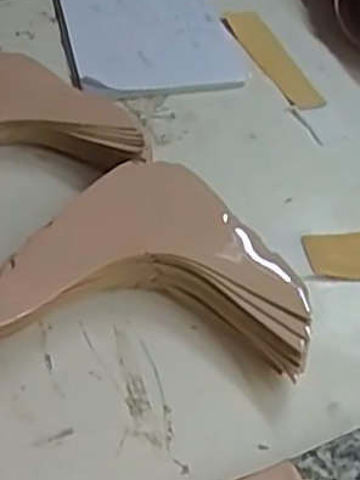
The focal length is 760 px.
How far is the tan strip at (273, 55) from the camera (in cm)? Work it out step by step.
Edges: (235, 12), (313, 108)
True size ≈ 11.2 cm
Size in the image = √((313 - 235)² + (108 - 12)²) = 124 px
Depth = focal length · true size / size in the image = 760 · 11.2 / 124 = 68.6 cm
